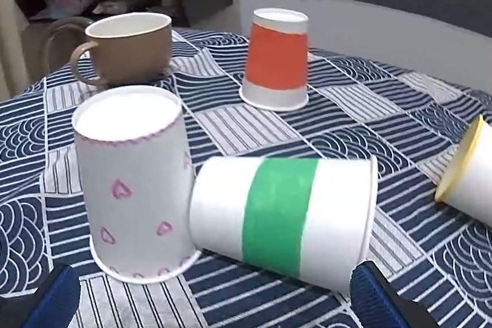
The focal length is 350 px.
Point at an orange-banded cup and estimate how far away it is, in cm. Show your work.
Position in the image: (276, 61)
Opposite edges: (248, 54), (307, 64)
Span in the image = sqrt((307 - 248)^2 + (64 - 54)^2) = 60 px
True span: about 5.8 cm
Depth = focal length * true span / span in the image = 350 * 5.8 / 60 = 33.8 cm
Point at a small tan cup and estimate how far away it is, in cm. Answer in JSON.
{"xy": [130, 46], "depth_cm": 33.8}
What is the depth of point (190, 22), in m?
0.82
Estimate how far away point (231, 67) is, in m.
0.43
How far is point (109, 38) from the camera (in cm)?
32.9
